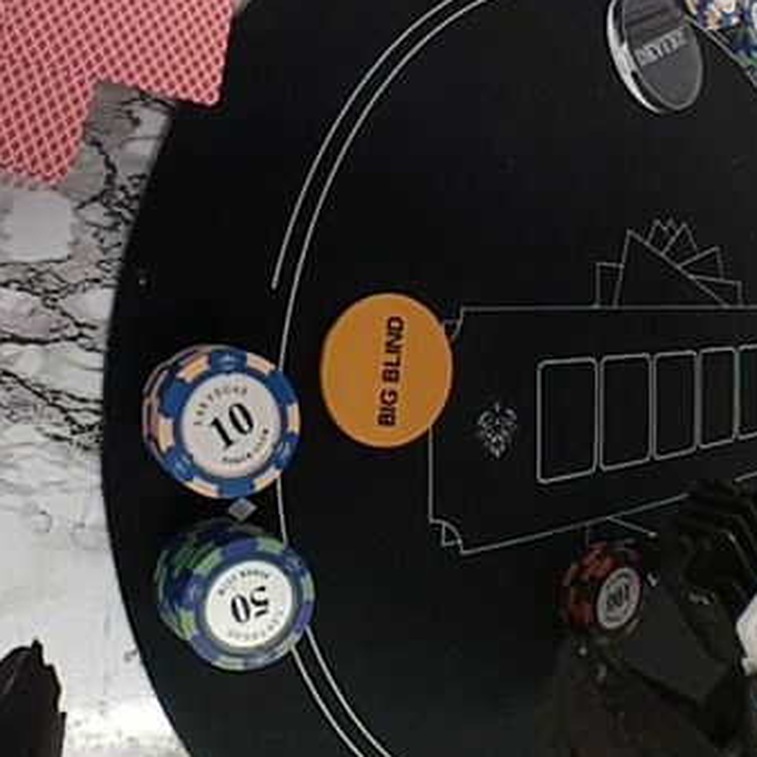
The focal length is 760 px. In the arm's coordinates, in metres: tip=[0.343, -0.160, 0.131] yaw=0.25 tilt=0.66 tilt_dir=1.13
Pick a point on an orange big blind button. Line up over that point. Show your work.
Orange big blind button: pixel (385, 353)
Going straight down, the gripper lands at: (113, 511)
Error right in the picture ≈ 0.087 m
Error up in the picture ≈ 0.044 m
Picture right, in the arm's axes = (cos(yaw), sin(yaw)) = (cos(0.25), sin(0.25)) = (0.969, 0.247)
Picture up, in the arm's axes = (-sin(yaw), cos(yaw)) = (-0.247, 0.969)
Move = error right × picture right + error up × picture up = 0.087 × (0.969, 0.247) + 0.044 × (-0.247, 0.969) = (0.073, 0.064) m
New position = tip + move = (0.343, -0.160) + (0.073, 0.064) = (0.416, -0.096) m
Length of the move = √(0.073² + 0.064²) = 0.097 m
Lined up already (within 0.02 m)? 0.097 ≥ 0.02, so no
